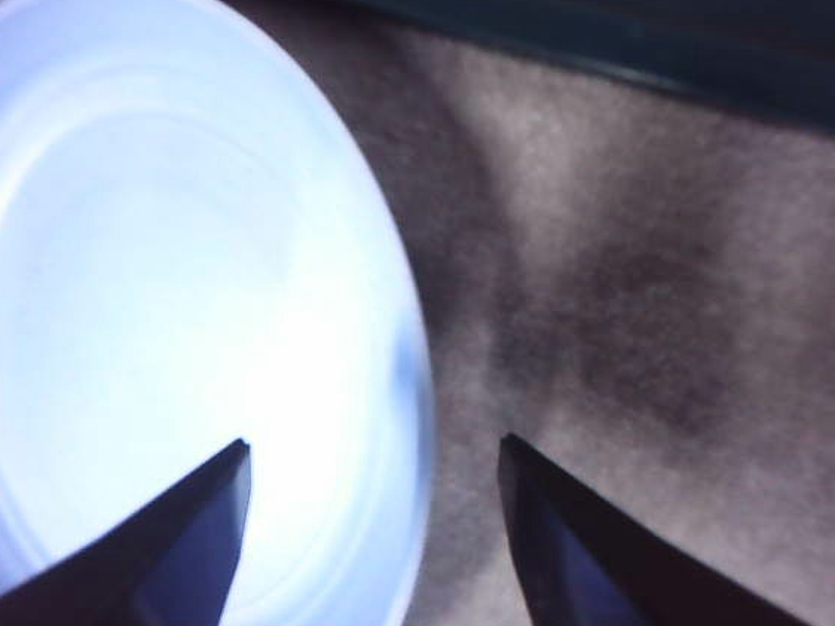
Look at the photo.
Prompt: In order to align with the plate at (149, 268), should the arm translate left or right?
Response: left

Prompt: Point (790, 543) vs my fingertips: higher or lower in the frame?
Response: lower

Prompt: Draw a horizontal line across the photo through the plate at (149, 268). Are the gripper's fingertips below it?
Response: yes

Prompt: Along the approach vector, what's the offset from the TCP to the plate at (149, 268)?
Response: 0.072 m

